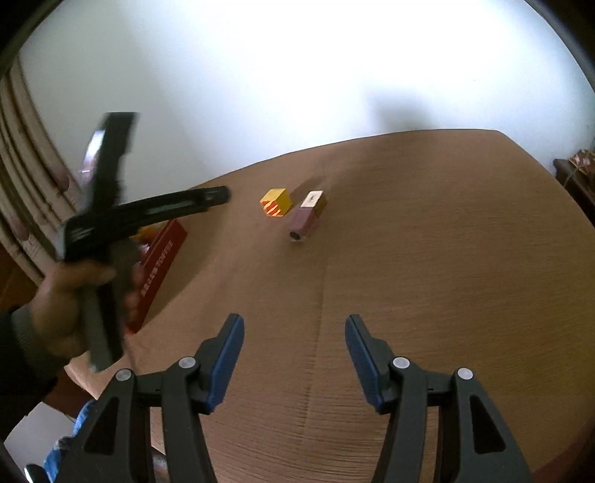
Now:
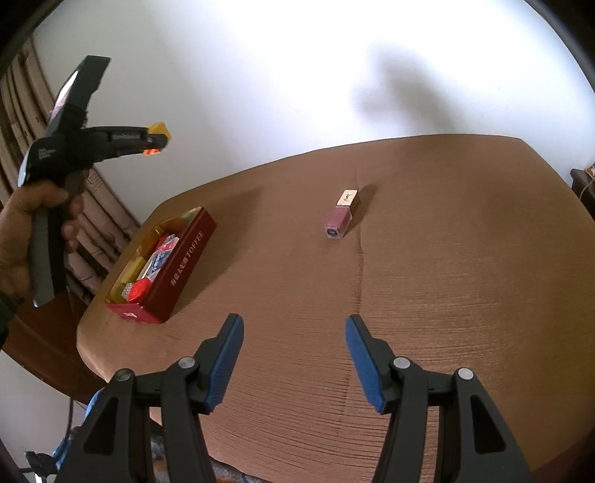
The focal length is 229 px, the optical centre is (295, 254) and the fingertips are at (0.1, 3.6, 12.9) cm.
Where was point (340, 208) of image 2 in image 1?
[304, 210]
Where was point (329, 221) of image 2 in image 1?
[292, 224]
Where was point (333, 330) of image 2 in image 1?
[295, 335]
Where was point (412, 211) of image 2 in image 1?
[381, 210]
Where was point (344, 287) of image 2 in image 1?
[306, 290]
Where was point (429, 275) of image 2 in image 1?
[397, 275]
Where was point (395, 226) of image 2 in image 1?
[362, 226]
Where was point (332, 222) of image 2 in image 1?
[295, 224]
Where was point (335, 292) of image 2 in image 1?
[298, 296]
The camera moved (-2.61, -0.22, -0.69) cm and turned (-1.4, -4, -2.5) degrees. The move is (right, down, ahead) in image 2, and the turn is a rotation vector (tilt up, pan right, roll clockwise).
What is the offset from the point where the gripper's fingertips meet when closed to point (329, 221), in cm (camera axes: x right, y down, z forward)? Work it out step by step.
Same point in image 1: (292, 224)
Lens distortion: small
With the camera's turn undone = (292, 224) rotated by (1.4, 4, 2.5) degrees = (309, 218)
Parallax in x = 309 − 329 = -20 px
Pixels from centre = 309 − 295 = 14 px
Depth = (focal length × move right − pixels from centre × move ahead) / parallax = (229 × (-2.61) − 14 × (-0.69)) / (-20) = (-597.69 − (-9.66)) / (-20) = -588.03 / (-20) = 29.4 cm
Right of the camera = (x − centre x) × depth / focal length = (329 − 295) × 29.4 / 229 = 4.4 cm
Down from the camera = (y − centre y) × depth / focal length = (221 − 254) × 29.4 / 229 = -4.2 cm
Offset = (right, down, depth) − fingertips = (4.4, -4.2, 29.4) − (0.1, 3.6, 12.9) = (4.3, -7.8, 16.5) cm
Would closing now pinch that exact spot? no
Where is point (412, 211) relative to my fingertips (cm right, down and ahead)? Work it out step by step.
Same point in image 1: (381, 210)
Lens distortion: too large to triangulate
Depth ≈ 28.3 cm
Right of the camera ≈ 16.3 cm
Down from the camera ≈ -5.8 cm
Offset = (right, down, depth) − fingertips = (16.3, -5.8, 28.3) − (0.1, 3.6, 12.9) = (16.2, -9.4, 15.4) cm
Would closing now pinch that exact spot? no
